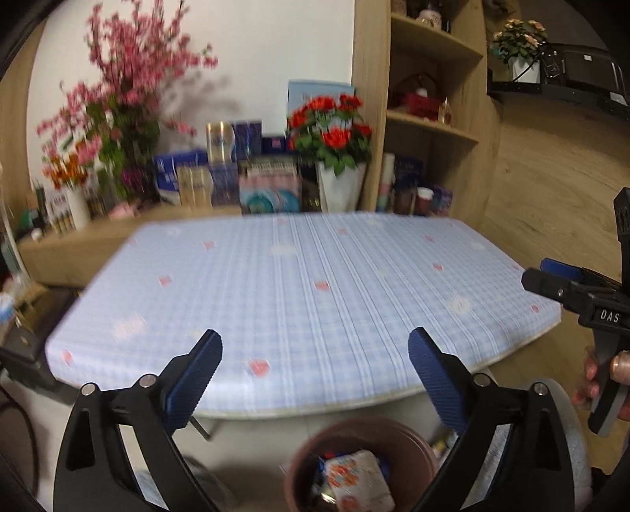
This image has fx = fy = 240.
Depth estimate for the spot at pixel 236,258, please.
52.1 centimeters, roughly.
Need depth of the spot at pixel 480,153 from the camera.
It's about 70.0 centimeters away.
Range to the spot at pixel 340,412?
It's 67.3 centimeters away.
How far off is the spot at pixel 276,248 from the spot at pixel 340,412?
Roughly 55.8 centimeters.
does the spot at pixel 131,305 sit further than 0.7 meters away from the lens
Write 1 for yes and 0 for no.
0
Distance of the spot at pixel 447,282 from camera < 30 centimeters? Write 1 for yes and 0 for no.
0
